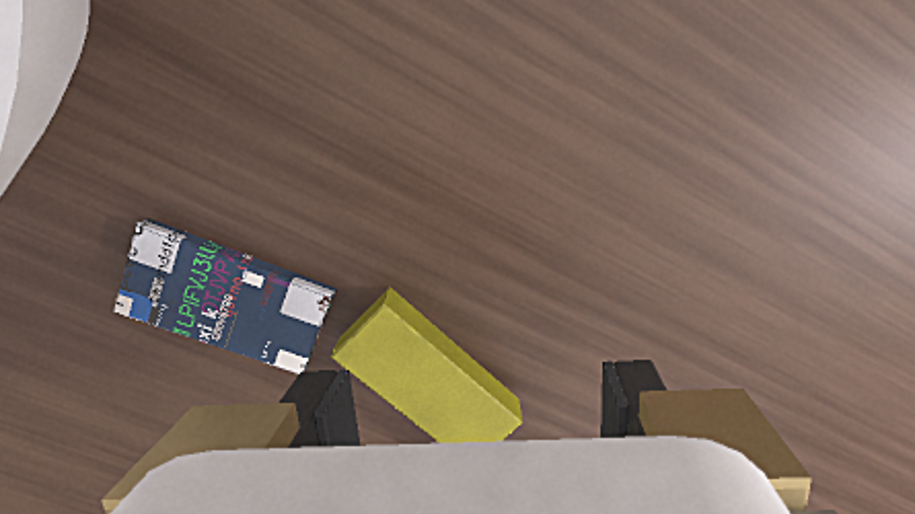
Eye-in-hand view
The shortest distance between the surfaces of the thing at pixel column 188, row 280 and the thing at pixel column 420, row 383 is 7 millimeters.
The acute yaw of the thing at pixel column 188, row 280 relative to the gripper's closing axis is 27°.
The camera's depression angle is 73°.
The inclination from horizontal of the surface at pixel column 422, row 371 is 0°.
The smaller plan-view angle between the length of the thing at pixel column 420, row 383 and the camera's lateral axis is 44°.
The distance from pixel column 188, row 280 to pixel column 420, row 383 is 81 millimeters.
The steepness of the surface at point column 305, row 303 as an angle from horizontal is 0°.
